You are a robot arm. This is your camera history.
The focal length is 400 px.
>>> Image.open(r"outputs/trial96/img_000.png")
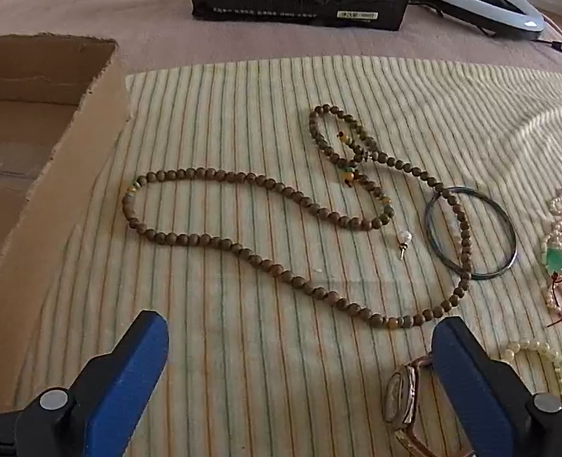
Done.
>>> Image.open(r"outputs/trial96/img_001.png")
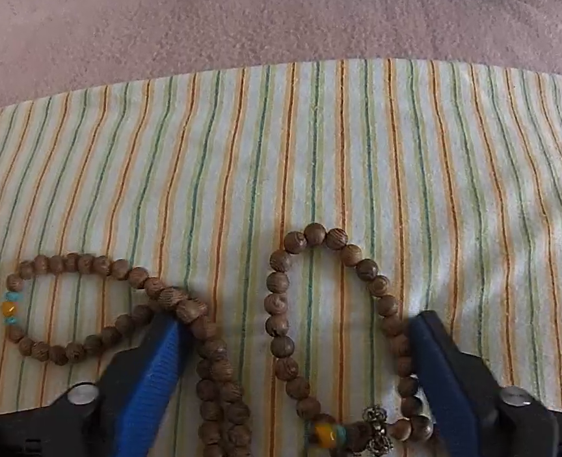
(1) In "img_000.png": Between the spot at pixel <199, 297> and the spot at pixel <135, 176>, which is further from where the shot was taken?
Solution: The spot at pixel <135, 176>.
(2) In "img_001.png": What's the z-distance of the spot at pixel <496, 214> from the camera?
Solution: 12.3 centimeters.
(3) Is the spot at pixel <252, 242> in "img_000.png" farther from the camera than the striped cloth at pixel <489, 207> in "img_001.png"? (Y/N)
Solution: Y.
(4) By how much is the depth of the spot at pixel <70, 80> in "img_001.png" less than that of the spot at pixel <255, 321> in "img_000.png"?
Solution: 4.4 centimeters.
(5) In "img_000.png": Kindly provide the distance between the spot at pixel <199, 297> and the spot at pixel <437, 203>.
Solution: 16.2 centimeters.
